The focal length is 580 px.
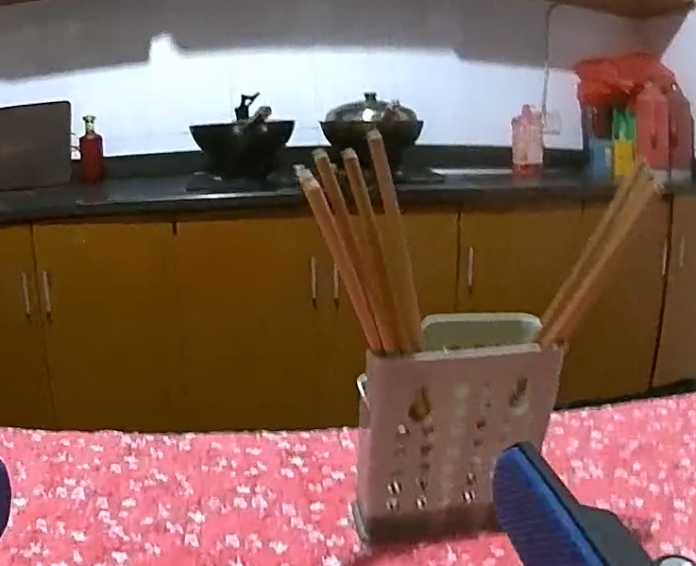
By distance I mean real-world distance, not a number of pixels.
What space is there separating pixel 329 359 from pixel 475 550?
1.210 m

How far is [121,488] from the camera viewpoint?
0.417m

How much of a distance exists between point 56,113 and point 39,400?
97.1 cm

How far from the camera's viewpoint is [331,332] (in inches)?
60.96

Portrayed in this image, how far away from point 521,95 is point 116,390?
5.771 feet

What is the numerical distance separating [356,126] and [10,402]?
1.273 meters

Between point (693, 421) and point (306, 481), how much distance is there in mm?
418

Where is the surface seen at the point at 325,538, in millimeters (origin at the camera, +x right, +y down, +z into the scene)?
(-11, 178, 381)

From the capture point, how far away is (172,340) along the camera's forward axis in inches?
57.55

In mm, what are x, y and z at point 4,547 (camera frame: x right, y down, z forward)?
(-232, 188, 324)

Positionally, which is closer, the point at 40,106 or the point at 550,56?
the point at 40,106

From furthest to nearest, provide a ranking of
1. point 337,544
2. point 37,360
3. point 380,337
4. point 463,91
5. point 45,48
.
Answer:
point 463,91 > point 45,48 > point 37,360 > point 337,544 > point 380,337

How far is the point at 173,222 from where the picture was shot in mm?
1393

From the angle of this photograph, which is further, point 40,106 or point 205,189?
point 40,106

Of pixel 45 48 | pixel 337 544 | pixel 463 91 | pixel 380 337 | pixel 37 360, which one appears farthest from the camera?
pixel 463 91

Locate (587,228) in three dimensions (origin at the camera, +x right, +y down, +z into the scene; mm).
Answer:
(726, -161, 1648)

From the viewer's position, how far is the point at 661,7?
75.11 inches

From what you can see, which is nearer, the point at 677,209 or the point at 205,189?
the point at 205,189

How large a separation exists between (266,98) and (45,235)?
0.916m

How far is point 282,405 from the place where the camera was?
1574 millimetres

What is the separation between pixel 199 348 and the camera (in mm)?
1482

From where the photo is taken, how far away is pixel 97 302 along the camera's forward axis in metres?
1.395

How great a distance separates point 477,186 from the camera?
5.140 feet
